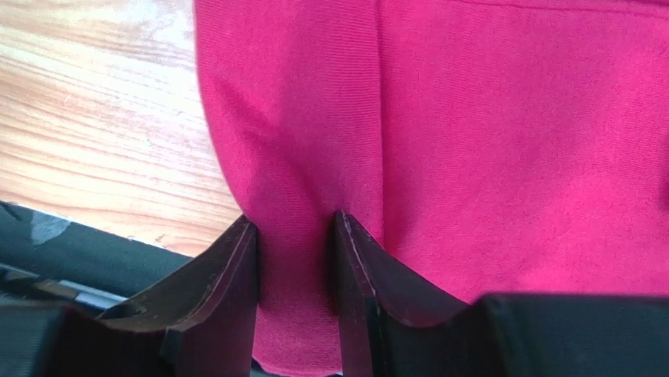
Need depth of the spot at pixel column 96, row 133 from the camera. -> The spot at pixel column 96, row 133 sits about 157 millimeters away.
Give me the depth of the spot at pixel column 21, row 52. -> Its depth is about 148 millimeters.
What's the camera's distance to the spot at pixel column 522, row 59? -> 151 millimeters, roughly.
